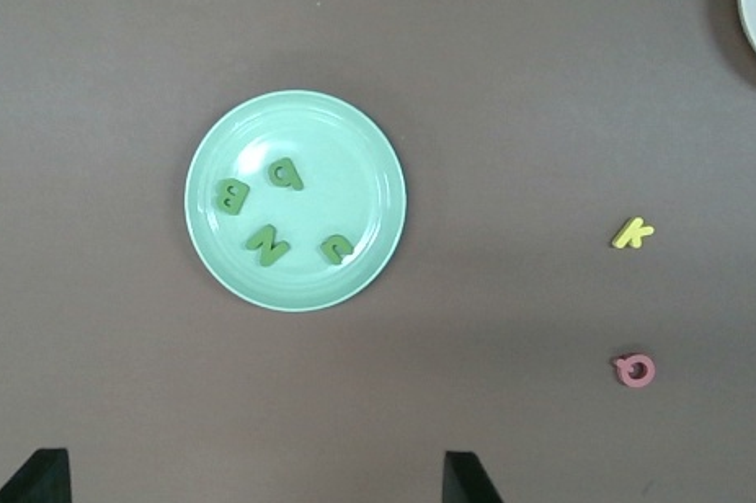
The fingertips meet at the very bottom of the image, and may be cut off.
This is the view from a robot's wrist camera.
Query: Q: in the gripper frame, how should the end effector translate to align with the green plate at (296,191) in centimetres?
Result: You'd go 1.0 centimeters right and 7.7 centimeters up.
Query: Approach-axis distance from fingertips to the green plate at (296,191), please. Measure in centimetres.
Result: Roughly 43.5 centimeters.
